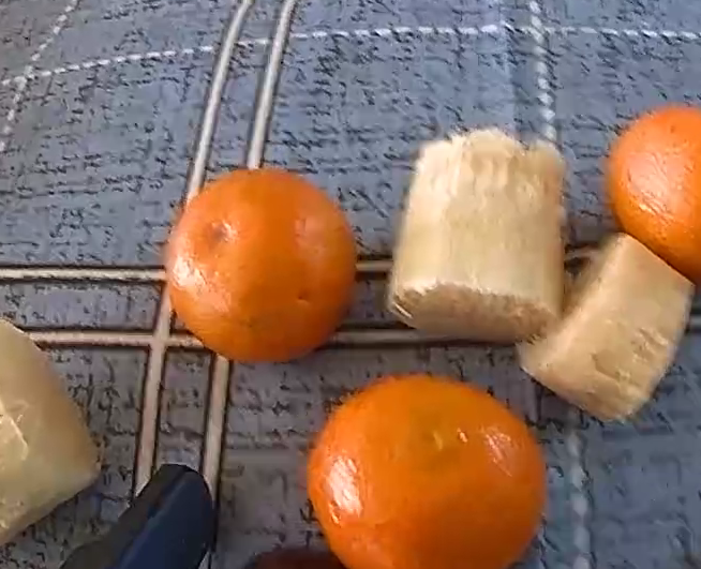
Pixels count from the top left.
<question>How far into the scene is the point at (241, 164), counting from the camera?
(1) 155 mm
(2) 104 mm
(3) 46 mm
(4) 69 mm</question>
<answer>1</answer>
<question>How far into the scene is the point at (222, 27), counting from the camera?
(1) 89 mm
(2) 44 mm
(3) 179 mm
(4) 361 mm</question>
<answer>3</answer>
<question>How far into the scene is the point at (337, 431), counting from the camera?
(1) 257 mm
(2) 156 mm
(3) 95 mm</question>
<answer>3</answer>
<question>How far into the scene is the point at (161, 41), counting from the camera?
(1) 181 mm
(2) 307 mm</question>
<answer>1</answer>
